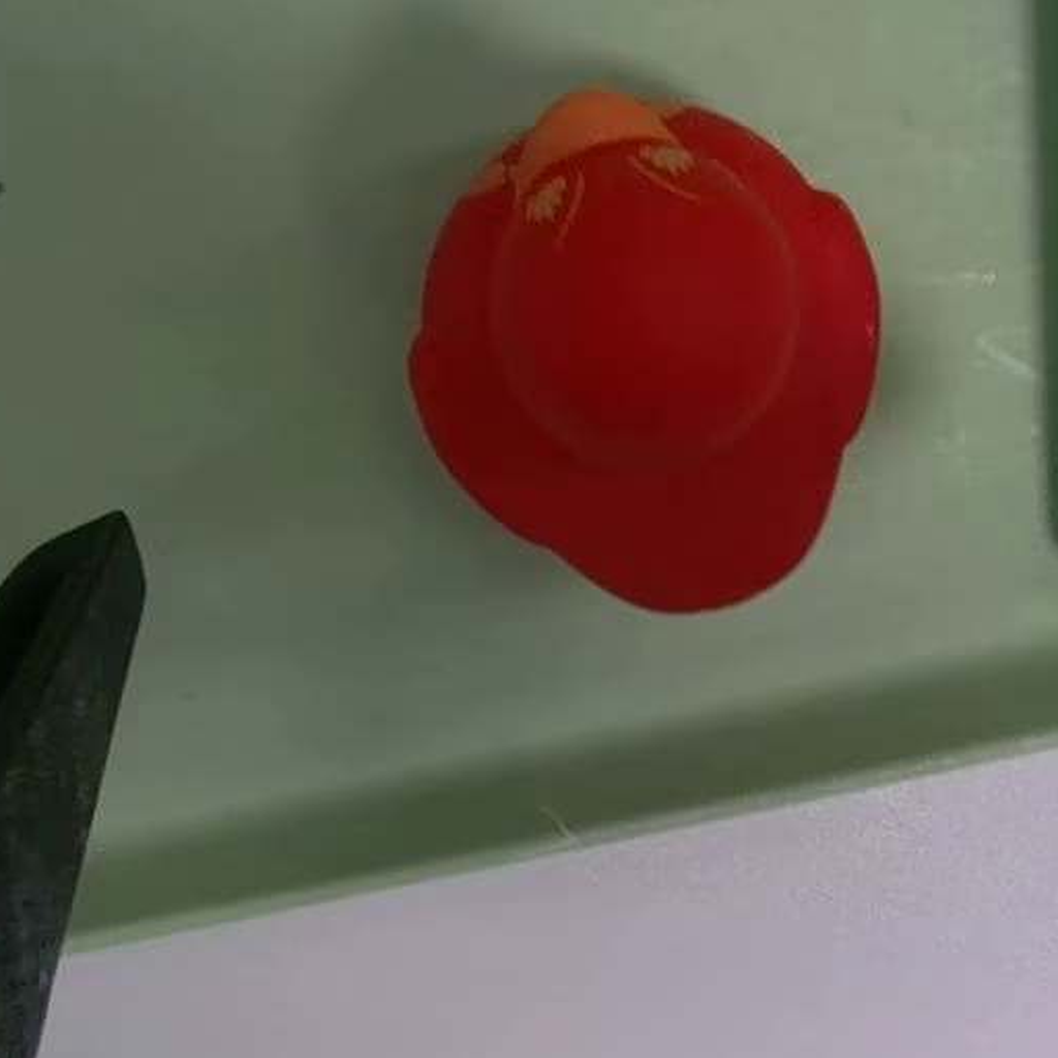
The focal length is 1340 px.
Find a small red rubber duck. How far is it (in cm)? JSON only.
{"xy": [641, 364], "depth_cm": 11.2}
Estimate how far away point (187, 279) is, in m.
0.145
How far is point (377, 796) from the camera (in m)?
0.171
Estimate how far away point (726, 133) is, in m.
0.125
